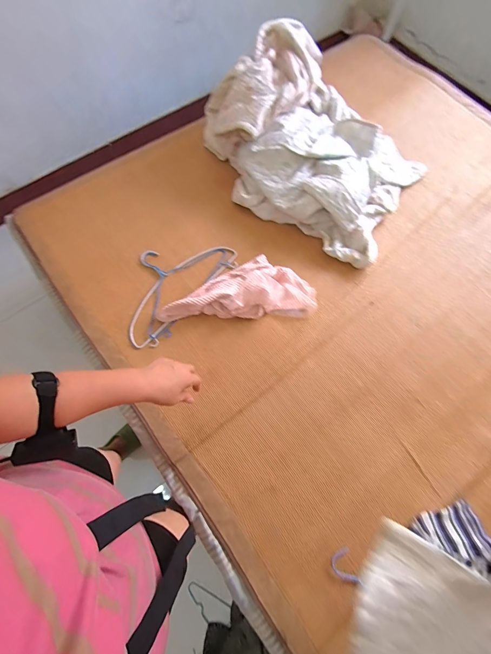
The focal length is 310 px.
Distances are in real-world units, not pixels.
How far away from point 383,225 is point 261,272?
0.490 meters

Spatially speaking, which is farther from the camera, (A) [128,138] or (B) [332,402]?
(A) [128,138]

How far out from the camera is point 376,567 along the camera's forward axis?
2.103ft

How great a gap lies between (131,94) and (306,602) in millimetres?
2060

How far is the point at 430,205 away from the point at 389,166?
0.716 ft

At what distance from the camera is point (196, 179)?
1.098 metres

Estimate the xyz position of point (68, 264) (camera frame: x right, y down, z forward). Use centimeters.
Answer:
(-55.1, -19.5, 95.9)

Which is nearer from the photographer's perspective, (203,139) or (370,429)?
(370,429)

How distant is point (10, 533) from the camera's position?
0.746 feet

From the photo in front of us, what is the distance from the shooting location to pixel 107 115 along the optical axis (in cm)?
150.5

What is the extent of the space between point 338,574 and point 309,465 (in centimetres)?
23.6

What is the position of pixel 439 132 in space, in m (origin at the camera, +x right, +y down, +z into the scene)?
(0.759, -0.761, 1.198)

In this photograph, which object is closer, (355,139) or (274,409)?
(274,409)

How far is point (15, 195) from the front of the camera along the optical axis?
1485 mm

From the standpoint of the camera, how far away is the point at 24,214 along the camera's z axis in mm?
1004

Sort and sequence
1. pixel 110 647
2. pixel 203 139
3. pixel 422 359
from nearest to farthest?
pixel 110 647, pixel 422 359, pixel 203 139

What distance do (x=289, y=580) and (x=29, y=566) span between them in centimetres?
70.1

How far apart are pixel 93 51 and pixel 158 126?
42.3 centimetres

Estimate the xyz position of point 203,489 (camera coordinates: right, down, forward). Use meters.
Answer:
(-0.105, 0.408, 0.768)

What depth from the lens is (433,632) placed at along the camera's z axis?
52.7 cm

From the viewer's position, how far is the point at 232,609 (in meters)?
1.036

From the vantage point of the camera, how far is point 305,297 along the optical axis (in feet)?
3.068

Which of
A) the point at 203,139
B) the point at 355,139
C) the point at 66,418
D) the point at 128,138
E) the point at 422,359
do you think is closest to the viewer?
the point at 66,418
